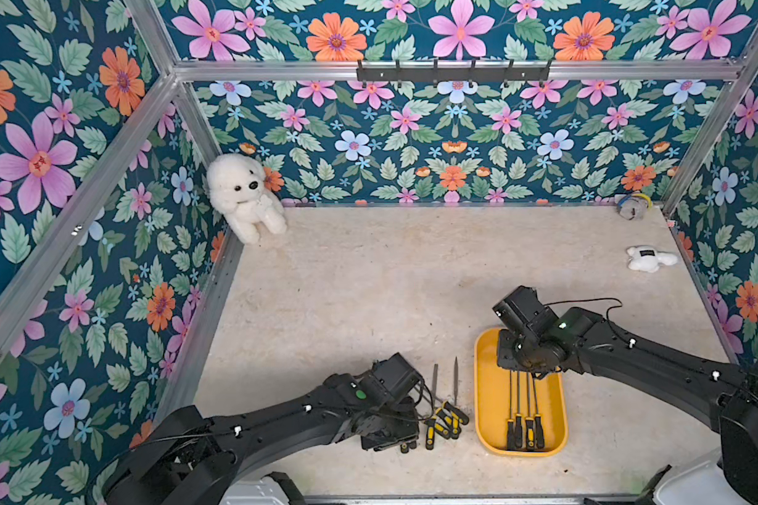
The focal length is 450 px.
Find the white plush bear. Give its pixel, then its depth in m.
(248, 207), 1.088 m
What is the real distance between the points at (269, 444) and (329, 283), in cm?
60.1
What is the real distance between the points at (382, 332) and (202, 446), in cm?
53.9
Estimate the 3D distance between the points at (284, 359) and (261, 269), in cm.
26.2
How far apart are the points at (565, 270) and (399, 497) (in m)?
0.625
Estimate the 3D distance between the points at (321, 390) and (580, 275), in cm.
71.5
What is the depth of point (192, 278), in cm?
107.7
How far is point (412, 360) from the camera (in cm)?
94.8
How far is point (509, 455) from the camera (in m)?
0.820
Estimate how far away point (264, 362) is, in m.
0.955
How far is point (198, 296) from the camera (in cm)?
109.7
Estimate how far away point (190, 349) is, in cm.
102.2
